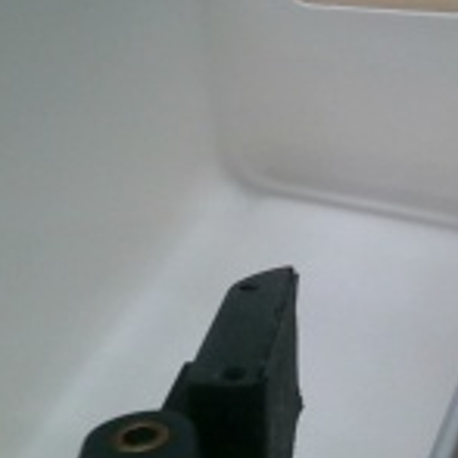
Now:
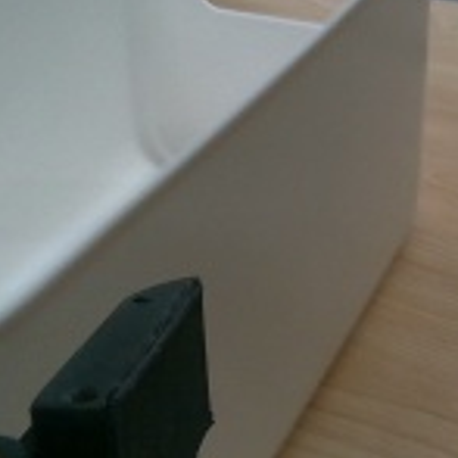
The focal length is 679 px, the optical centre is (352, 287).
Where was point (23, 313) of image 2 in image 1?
moved
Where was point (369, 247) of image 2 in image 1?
hidden
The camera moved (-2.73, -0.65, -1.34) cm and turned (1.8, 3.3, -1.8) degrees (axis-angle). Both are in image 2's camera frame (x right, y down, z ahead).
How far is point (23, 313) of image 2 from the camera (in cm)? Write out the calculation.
Match in image 1: it moved, so can't triangulate
Estimated depth ≈ 10.7 cm
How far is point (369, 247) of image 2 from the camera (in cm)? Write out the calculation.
Match in image 1: hidden, so can't triangulate
Estimated depth ≈ 28.0 cm
